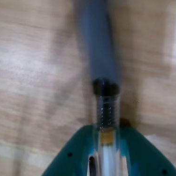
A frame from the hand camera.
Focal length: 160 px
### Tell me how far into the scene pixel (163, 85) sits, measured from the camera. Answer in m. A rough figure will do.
The depth is 0.11m.

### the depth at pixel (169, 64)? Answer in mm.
Roughly 106mm from the viewpoint.

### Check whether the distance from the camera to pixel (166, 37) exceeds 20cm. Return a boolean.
False

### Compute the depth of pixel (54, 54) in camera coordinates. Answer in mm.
It's roughly 124mm from the lens.

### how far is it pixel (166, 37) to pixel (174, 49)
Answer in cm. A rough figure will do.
The distance is about 1cm.

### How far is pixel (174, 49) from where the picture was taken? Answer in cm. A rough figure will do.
The depth is 10cm.

